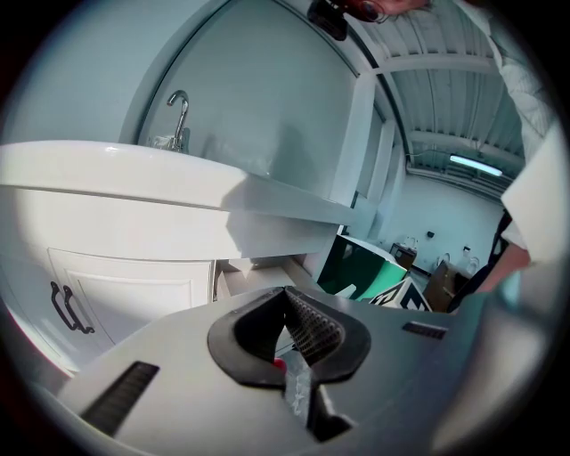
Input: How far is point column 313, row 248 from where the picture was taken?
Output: 342 mm
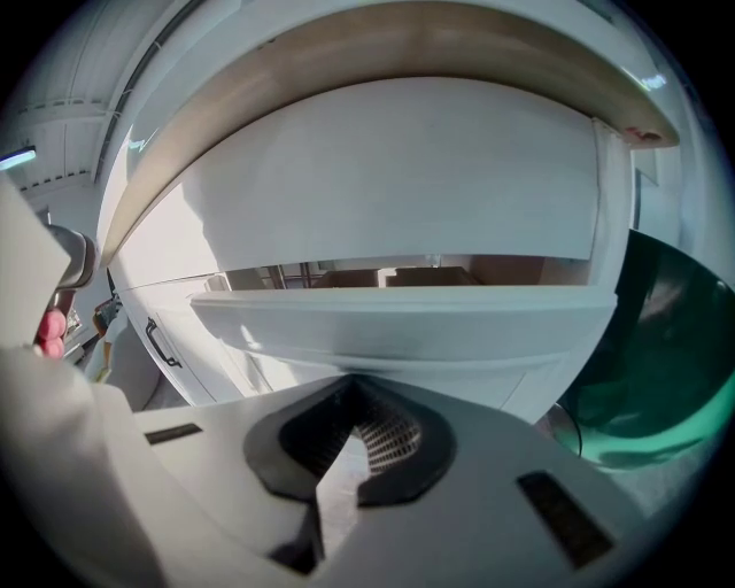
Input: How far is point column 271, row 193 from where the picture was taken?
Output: 81 mm
